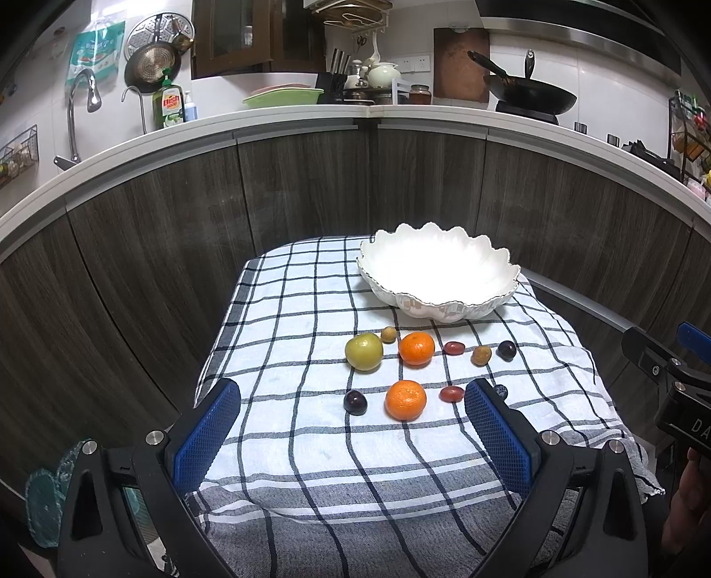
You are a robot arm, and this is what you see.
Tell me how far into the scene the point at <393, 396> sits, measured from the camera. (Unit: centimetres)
27.3 cm
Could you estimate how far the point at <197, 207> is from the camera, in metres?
0.495 m
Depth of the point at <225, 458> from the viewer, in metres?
0.238 m
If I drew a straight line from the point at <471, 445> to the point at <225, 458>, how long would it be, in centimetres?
26.5 cm
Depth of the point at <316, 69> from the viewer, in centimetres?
100.8 cm
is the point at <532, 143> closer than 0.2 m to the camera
no
